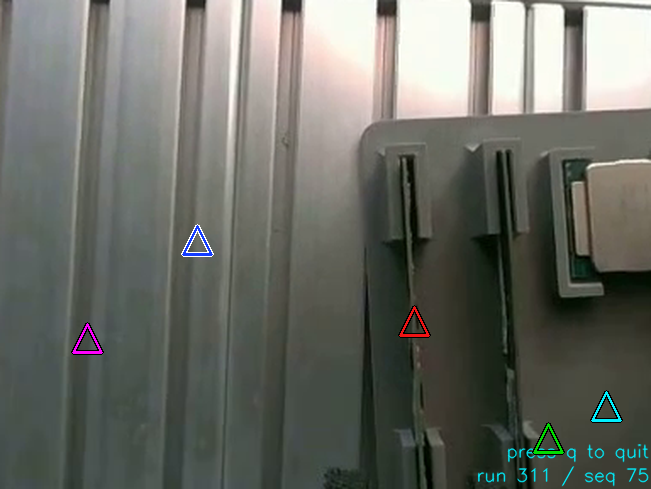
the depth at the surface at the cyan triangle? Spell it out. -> twenty-six centimetres
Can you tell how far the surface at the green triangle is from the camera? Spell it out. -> twenty-six centimetres
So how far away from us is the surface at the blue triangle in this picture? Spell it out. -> twenty-eight centimetres
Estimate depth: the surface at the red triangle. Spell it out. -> twenty-four centimetres
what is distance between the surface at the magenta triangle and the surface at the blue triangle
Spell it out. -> six centimetres
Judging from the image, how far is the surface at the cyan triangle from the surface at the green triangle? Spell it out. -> three centimetres
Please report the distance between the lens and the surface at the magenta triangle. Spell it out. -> twenty-eight centimetres
